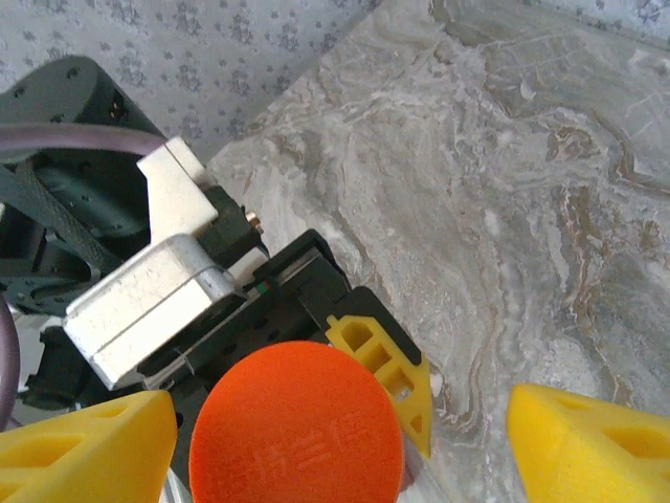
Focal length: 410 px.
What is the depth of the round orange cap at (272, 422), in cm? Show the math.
Actual span ≈ 4.6 cm
Edge pixels: (197, 422), (398, 422)
Span in pixels = 398 - 197 = 201 px
Depth = focal length · actual span / span in pixels = 410 · 4.6 / 201 = 9.4 cm
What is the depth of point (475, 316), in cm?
40.5
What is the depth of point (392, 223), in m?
0.493
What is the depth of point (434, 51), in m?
0.585
